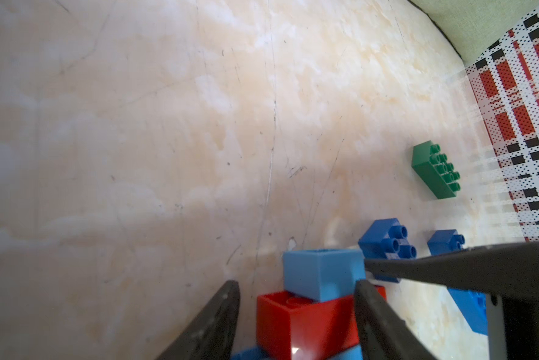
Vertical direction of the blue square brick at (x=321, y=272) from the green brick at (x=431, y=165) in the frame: down
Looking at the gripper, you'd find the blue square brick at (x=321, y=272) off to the right in this shot.
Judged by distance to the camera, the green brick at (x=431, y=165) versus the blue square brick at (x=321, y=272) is farther.
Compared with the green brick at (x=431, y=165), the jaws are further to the left in the image.
